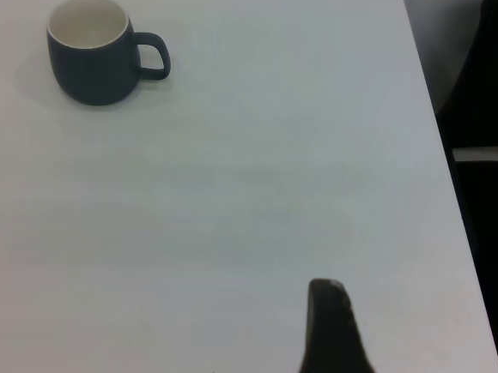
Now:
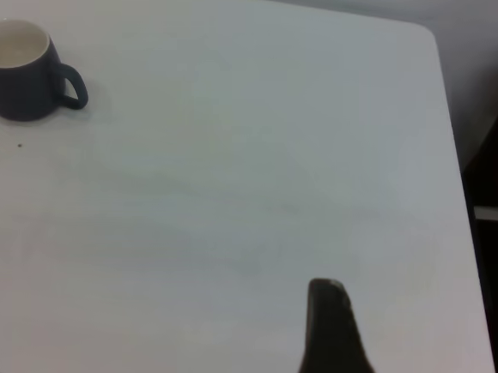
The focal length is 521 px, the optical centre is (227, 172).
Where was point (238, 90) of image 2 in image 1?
[195, 54]
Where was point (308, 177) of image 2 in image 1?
[278, 139]
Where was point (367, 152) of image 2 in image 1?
[337, 105]
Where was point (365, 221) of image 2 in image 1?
[341, 179]
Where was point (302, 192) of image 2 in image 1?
[273, 156]
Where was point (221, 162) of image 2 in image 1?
[184, 134]
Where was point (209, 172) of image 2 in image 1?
[173, 146]
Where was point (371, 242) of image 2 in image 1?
[349, 200]
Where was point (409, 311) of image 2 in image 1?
[394, 267]
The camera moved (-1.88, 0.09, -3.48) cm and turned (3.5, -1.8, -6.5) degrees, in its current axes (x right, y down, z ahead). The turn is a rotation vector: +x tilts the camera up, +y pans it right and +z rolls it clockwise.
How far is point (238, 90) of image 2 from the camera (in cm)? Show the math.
In image 1: (195, 54)
Lens distortion: small
With the camera's turn undone = (195, 54) rotated by (-3.5, 1.8, 6.5) degrees = (223, 85)
Parallax in x = 223 - 238 = -15 px
Pixels from centre = 223 - 227 = -4 px
Depth = (focal length × move right - pixels from centre × move ahead) / parallax = (521 × (-1.88) - (-4) × (-3.48)) / (-15) = (-979.48 - 13.92) / (-15) = -993.4 / (-15) = 66.2 cm
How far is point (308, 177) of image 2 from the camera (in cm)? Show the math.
In image 1: (278, 139)
Lens distortion: small
With the camera's turn undone = (278, 139) rotated by (-3.5, 1.8, 6.5) degrees = (296, 178)
Parallax in x = 296 - 308 = -12 px
Pixels from centre = 296 - 227 = 69 px
Depth = (focal length × move right - pixels from centre × move ahead) / parallax = (521 × (-1.88) - 69 × (-3.48)) / (-12) = (-979.48 - (-240.12)) / (-12) = -739.36 / (-12) = 61.6 cm
